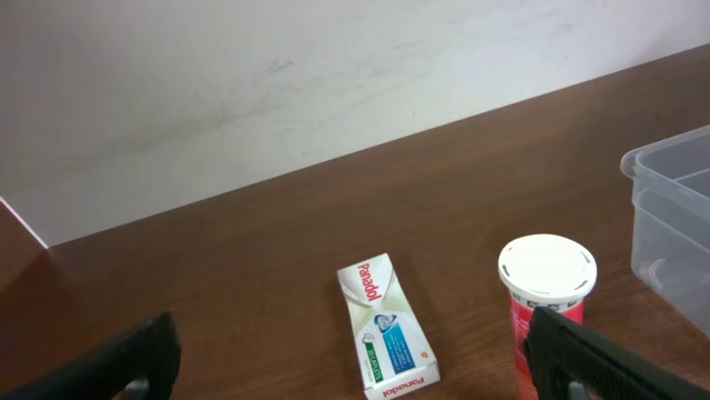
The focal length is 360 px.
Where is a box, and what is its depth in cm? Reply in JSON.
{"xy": [395, 355], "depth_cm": 24.9}
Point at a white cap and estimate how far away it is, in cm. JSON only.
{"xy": [546, 262], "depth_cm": 14.5}
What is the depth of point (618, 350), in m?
0.069
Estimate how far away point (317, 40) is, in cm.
54.0
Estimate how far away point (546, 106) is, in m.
0.571
